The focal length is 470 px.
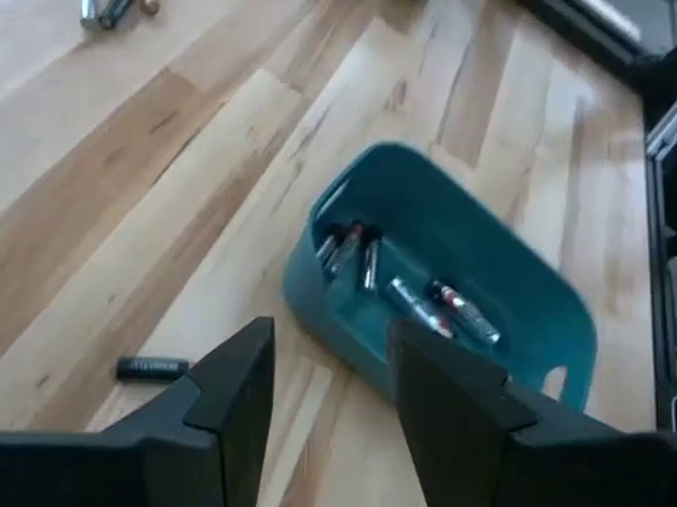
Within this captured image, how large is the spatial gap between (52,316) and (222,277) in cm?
8.0

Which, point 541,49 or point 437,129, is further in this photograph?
point 541,49

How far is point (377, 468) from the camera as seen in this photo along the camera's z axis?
231 millimetres

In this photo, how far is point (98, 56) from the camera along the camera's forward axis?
0.261 meters

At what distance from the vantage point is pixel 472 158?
1.254 feet

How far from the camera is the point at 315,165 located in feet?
0.990

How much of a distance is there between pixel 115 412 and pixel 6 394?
0.043 metres

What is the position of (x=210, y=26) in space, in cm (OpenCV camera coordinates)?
(-8.9, -15.7, 31.5)

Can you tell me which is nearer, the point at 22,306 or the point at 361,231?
the point at 22,306

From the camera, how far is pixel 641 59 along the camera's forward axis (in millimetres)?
577

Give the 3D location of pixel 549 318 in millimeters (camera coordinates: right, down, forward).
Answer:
(118, 36, 272)

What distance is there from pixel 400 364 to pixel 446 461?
0.90 inches

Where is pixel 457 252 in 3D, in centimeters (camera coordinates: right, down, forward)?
(6.9, -0.1, 28.1)

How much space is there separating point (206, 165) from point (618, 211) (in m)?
0.377

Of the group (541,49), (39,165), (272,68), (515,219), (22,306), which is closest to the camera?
(22,306)

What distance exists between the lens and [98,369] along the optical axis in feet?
0.627

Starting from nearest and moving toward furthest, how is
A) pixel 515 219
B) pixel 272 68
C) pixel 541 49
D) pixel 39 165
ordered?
pixel 39 165 < pixel 272 68 < pixel 515 219 < pixel 541 49

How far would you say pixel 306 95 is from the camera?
1.074 feet

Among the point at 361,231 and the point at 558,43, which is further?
the point at 558,43

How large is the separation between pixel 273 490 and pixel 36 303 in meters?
0.133

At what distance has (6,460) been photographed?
32 mm

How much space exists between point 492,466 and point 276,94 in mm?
292

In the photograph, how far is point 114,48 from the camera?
0.883 feet
